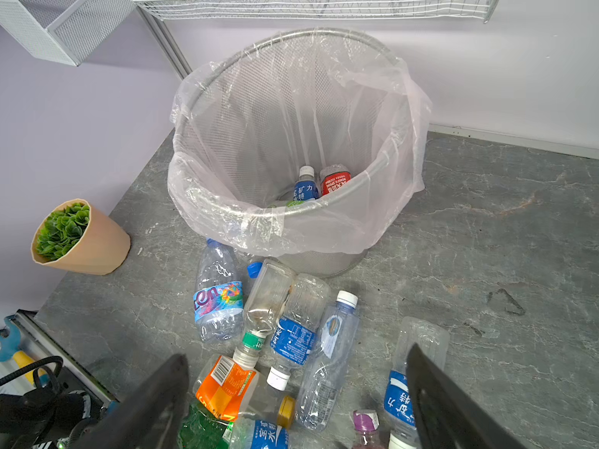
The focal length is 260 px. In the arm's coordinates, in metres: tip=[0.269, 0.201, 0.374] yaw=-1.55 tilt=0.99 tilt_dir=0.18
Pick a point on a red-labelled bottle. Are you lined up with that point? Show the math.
Red-labelled bottle: pixel (370, 444)
Spot straight below the gripper: (347, 373)
Error right in the picture ≈ 0.023 m
Error up in the picture ≈ -0.076 m
Picture right, in the arm's axes = (cos(yaw), sin(yaw)) = (cos(-1.55), sin(-1.55)) = (0.021, -1.000)
Picture up, in the arm's axes = (-sin(yaw), cos(yaw)) = (1.000, 0.021)
Move = error right × picture right + error up × picture up = 0.023 × (0.021, -1.000) + (-0.076) × (1.000, 0.021) = (-0.076, -0.025) m
New position = tip + move = (0.269, 0.201) + (-0.076, -0.025) = (0.193, 0.176) m
Length of the move = √((-0.076)² + (-0.025)²) = 0.080 m
Lined up (within 0.02 m)? 0.080 ≥ 0.02, so no
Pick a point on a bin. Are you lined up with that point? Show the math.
Bin: pixel (317, 99)
Spot straight below the gripper: (347, 373)
Error right in the picture ≈ -0.001 m
Error up in the picture ≈ 0.344 m
Picture right, in the arm's axes = (cos(yaw), sin(yaw)) = (cos(-1.55), sin(-1.55)) = (0.021, -1.000)
Picture up, in the arm's axes = (-sin(yaw), cos(yaw)) = (1.000, 0.021)
Move = error right × picture right + error up × picture up = -0.001 × (0.021, -1.000) + 0.344 × (1.000, 0.021) = (0.344, 0.008) m
New position = tip + move = (0.269, 0.201) + (0.344, 0.008) = (0.613, 0.209) m
Length of the move = √(0.344² + 0.008²) = 0.344 m
Lined up (within 0.02 m)? 0.344 ≥ 0.02, so no
